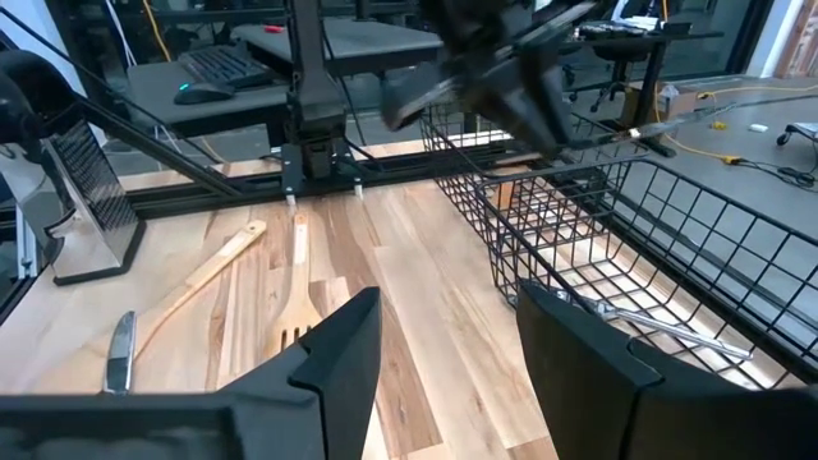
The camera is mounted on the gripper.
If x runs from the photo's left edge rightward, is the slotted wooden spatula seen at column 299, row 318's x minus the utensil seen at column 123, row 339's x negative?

No.

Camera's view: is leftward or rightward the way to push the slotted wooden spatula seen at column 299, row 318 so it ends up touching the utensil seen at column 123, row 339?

Leftward.

